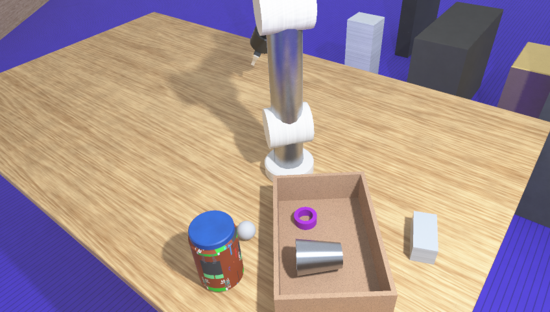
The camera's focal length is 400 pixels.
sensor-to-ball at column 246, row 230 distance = 32.1 in
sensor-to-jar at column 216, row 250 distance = 26.5 in
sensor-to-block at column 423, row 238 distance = 30.3 in
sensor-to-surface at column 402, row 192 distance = 36.4 in
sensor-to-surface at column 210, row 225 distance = 27.3 in
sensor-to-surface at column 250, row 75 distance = 55.3 in
